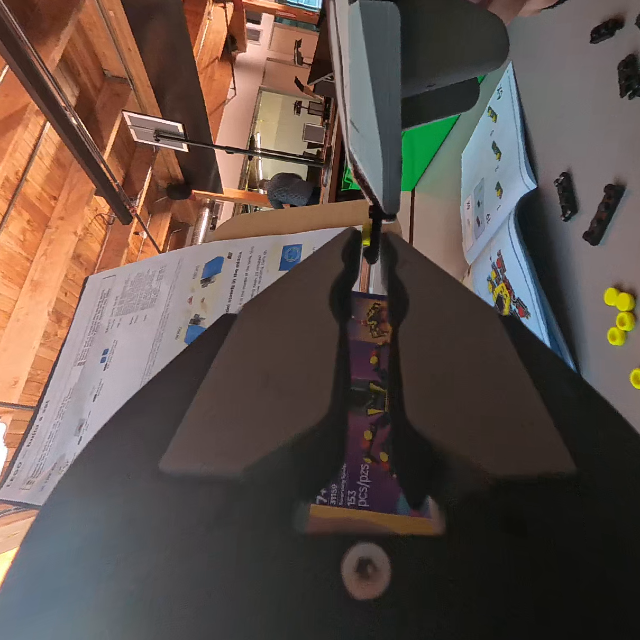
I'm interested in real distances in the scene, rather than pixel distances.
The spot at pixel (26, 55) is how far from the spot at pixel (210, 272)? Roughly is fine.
151 in
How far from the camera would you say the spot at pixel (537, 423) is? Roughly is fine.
3 in
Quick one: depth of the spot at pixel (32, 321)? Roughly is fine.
173 in
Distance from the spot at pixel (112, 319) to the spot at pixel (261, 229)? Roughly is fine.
9 in
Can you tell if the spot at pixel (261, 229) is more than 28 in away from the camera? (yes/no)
no
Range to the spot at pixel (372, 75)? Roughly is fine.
5 in
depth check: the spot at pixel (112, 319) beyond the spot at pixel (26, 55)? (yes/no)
no
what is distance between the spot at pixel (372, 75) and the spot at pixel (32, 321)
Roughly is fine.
198 in
